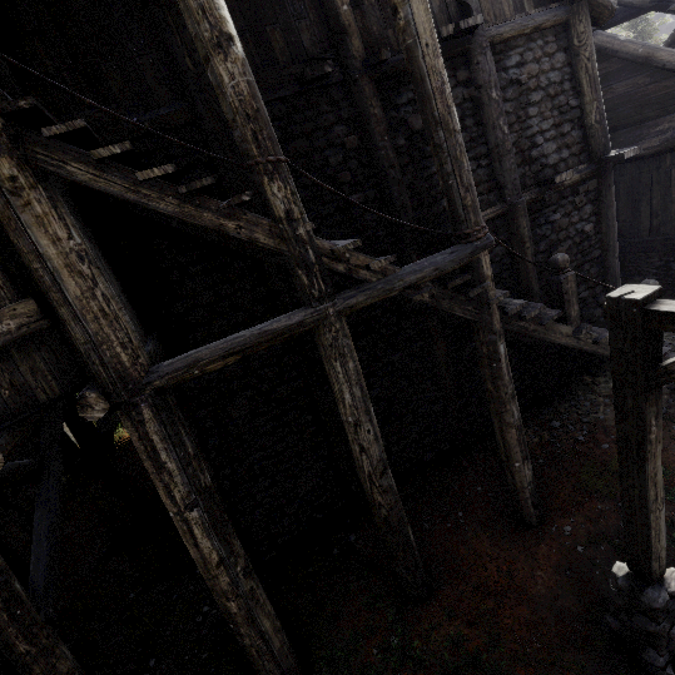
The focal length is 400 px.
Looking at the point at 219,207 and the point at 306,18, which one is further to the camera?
the point at 306,18

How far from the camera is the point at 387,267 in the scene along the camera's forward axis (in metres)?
5.13

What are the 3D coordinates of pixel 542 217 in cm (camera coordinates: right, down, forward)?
(432, -248, 847)

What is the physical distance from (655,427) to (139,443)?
5.30 m

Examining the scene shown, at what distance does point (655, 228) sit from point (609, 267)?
3026mm

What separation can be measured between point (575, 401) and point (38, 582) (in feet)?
34.4

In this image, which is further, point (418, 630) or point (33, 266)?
point (418, 630)

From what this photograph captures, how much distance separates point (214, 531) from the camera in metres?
4.82

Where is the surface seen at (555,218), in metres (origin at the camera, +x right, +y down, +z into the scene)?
(4.55, -2.44, 8.40)

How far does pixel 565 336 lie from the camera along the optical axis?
635 cm

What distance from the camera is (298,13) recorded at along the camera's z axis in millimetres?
6332

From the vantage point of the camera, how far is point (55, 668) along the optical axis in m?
4.62

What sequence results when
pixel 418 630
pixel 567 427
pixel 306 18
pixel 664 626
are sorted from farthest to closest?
pixel 567 427, pixel 306 18, pixel 418 630, pixel 664 626

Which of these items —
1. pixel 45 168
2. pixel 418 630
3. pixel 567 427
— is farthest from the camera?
pixel 567 427

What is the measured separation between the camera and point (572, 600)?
18.4 feet

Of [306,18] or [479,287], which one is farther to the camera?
[306,18]

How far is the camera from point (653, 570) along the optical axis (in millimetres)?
4302

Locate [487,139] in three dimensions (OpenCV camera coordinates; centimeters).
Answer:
(284, -368, 771)

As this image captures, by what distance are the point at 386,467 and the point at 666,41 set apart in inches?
664

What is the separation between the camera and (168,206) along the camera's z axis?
4.22m

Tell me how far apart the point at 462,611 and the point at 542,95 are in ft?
30.7

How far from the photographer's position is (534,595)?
584 centimetres

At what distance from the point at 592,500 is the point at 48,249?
8.87 meters
